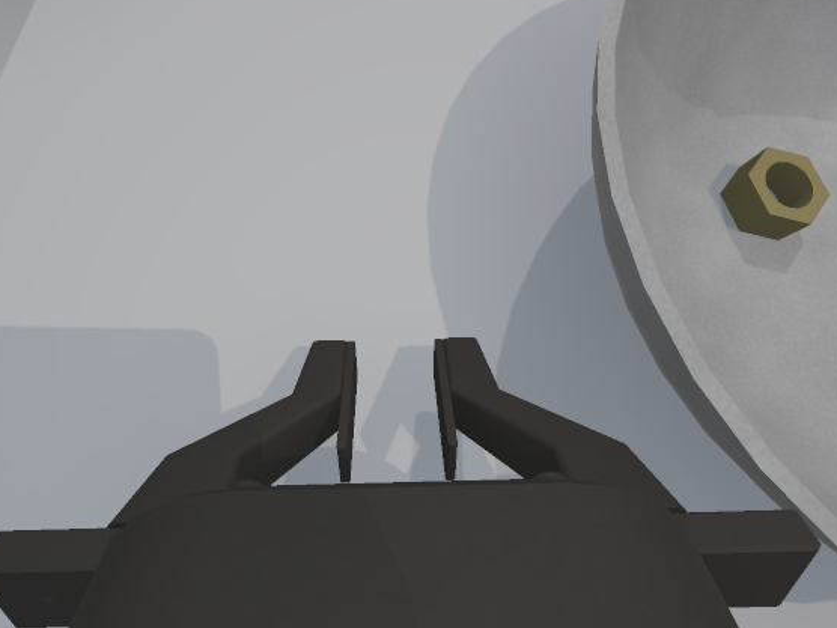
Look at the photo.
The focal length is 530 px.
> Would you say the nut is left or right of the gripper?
Right.
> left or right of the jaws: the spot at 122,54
Left.
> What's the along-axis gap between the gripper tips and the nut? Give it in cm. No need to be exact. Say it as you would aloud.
Four centimetres.
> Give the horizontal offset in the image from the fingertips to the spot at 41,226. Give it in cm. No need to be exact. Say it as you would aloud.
Left by eight centimetres.
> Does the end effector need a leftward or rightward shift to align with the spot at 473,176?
Right.
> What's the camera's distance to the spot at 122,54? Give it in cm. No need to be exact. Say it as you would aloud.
Thirteen centimetres.
